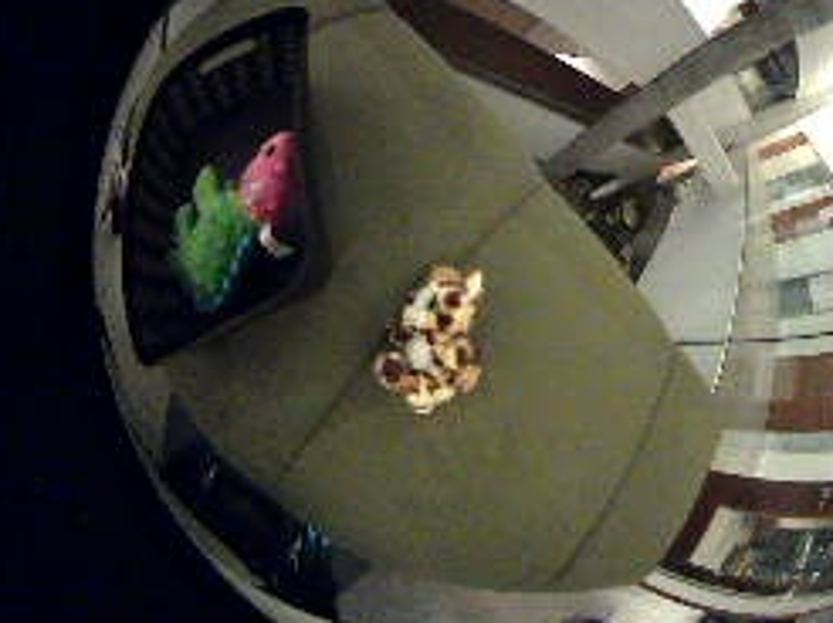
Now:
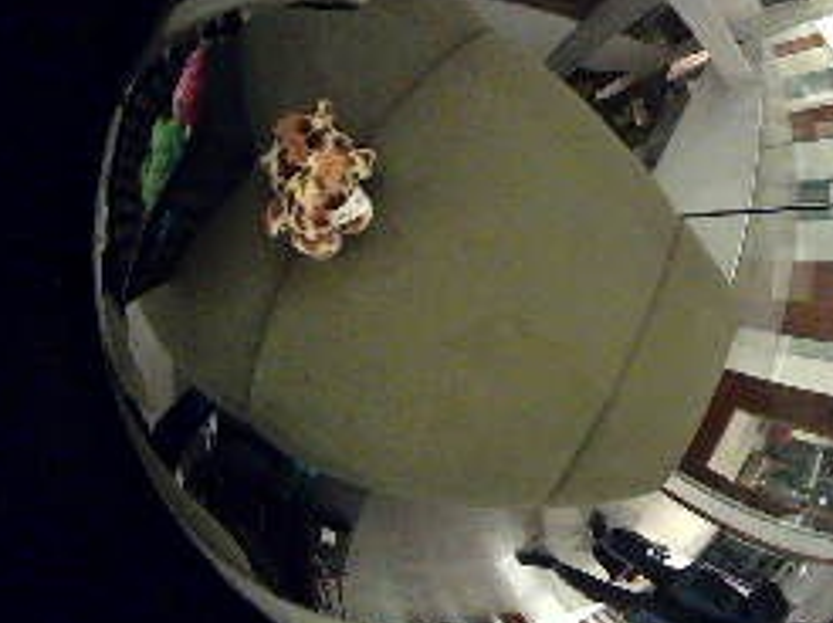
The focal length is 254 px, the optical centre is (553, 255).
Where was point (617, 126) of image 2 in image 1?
[609, 227]
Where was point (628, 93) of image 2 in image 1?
[620, 194]
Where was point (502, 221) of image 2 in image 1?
[544, 362]
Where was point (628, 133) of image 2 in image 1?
[618, 234]
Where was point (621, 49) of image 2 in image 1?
[619, 155]
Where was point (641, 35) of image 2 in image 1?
[638, 143]
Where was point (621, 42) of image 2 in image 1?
[620, 149]
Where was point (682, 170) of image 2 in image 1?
[669, 281]
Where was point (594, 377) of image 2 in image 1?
[599, 485]
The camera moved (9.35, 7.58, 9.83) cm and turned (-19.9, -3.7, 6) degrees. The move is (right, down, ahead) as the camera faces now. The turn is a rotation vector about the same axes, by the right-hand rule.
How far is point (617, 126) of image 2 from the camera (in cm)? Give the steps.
In image 1: (609, 227)
Lens distortion: too large to triangulate
Depth ≈ 475.9 cm
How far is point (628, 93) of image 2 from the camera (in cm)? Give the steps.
In image 1: (620, 194)
Lens distortion: too large to triangulate
Depth ≈ 462.3 cm
